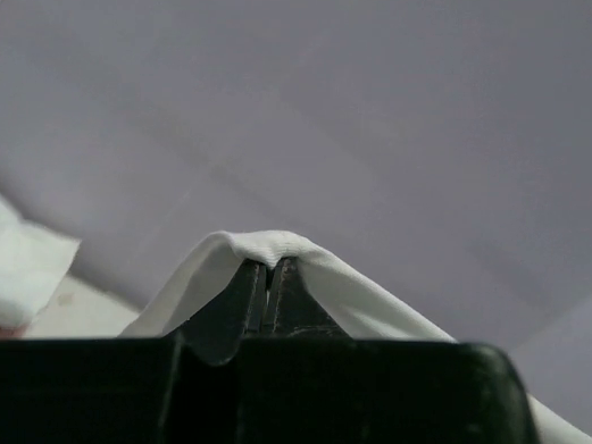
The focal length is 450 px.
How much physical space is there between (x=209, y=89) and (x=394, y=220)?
412 millimetres

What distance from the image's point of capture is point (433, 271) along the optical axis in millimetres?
917

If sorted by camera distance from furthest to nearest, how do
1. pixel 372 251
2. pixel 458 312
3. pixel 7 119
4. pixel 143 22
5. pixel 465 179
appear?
pixel 458 312
pixel 372 251
pixel 465 179
pixel 7 119
pixel 143 22

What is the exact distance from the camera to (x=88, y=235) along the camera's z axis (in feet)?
2.684

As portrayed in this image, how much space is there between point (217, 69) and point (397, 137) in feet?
1.044

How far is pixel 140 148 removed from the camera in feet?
2.432

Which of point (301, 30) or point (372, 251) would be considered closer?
point (301, 30)

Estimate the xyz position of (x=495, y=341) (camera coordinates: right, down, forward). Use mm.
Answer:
(462, 276, 1036)

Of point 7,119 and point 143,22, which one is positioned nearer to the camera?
point 143,22

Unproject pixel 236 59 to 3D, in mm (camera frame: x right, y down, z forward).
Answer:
(-91, -250, 679)

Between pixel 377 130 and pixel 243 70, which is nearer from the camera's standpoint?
pixel 243 70

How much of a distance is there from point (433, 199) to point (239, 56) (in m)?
0.430

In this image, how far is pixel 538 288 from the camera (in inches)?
37.89

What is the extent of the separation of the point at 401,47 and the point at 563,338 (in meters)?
0.732

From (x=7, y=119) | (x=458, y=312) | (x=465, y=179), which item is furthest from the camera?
(x=458, y=312)

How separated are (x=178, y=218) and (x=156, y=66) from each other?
0.890ft

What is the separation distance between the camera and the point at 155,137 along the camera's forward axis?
0.734 m

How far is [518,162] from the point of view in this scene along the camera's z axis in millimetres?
803

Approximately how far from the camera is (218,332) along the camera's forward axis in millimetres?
83

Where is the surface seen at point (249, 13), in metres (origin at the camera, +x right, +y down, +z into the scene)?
(-0.069, -0.307, 0.647)

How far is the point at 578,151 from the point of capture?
0.799m

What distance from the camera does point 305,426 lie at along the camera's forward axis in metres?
0.031

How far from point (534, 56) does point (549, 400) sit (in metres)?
0.686
